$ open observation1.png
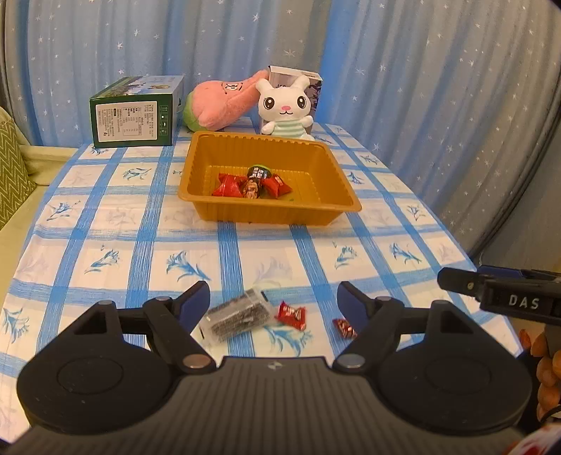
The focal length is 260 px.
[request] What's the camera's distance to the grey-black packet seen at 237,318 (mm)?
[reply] 269
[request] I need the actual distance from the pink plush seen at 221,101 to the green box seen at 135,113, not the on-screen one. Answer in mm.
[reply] 212
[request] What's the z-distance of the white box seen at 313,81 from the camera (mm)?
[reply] 584
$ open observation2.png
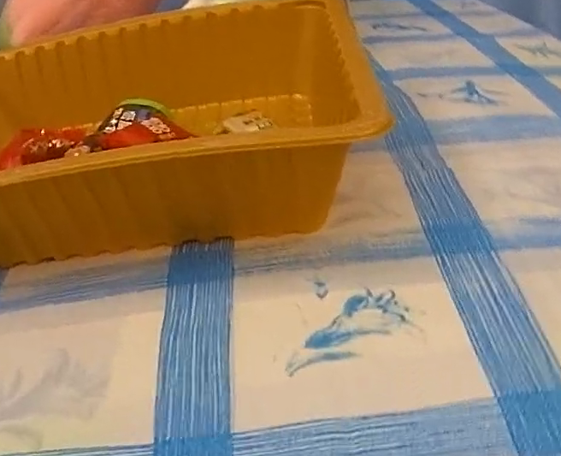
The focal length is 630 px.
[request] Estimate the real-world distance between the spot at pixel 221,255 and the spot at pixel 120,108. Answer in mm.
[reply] 152
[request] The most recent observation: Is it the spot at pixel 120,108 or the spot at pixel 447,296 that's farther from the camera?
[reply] spot at pixel 120,108
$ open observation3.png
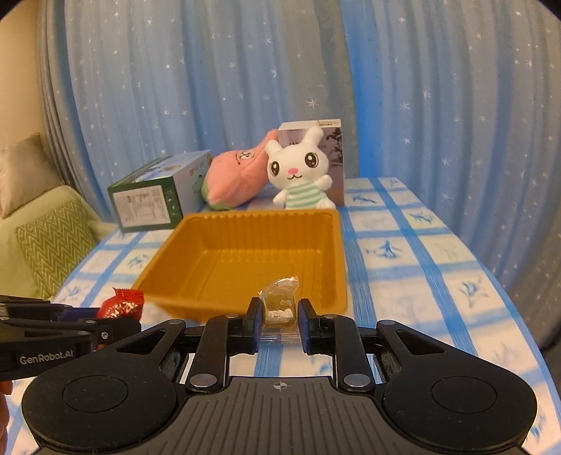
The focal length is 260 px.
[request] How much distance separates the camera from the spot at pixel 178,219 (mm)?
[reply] 565
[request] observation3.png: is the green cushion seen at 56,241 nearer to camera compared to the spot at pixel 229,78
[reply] No.
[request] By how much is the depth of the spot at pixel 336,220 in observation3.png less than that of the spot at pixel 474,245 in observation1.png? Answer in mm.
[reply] 760
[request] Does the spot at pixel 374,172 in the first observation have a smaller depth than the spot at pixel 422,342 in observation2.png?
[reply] No.
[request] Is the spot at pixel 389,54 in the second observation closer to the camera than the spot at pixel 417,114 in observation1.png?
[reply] Yes.
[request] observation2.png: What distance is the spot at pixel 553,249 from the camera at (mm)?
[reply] 270
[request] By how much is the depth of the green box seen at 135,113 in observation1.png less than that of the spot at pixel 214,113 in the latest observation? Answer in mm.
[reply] 318
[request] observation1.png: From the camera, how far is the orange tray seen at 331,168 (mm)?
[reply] 483
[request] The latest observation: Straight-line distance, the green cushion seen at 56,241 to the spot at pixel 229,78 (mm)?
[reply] 1022
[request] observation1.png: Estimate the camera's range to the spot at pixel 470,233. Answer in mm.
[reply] 1139
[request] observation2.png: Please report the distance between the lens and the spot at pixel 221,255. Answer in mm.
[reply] 290
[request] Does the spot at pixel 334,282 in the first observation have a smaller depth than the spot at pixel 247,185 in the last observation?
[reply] Yes.
